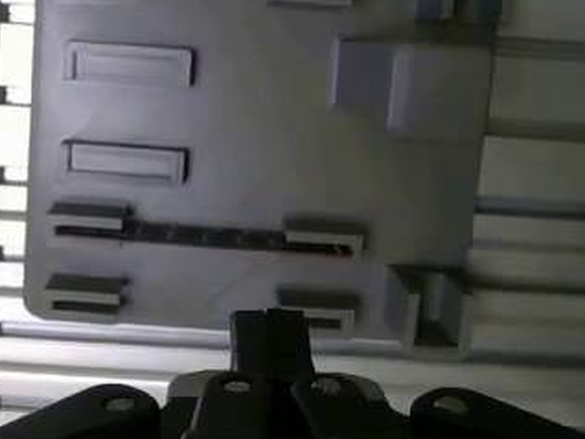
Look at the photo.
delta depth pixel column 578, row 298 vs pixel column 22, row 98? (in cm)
Just about 5.2 centimeters.
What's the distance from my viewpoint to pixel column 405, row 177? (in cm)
Pixel column 405, row 177 sits about 36.0 centimeters away.
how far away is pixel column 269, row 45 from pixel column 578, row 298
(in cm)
approx 20.4 centimeters
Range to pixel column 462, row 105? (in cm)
Close to 21.3 centimeters.
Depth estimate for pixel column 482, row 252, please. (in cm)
38.0 centimeters, roughly.
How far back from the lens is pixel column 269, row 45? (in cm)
Roughly 33.5 centimeters from the viewpoint.
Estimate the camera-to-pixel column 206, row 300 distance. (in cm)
It's roughly 36.1 centimeters from the lens.
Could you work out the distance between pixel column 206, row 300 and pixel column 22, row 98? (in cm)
13.4 centimeters
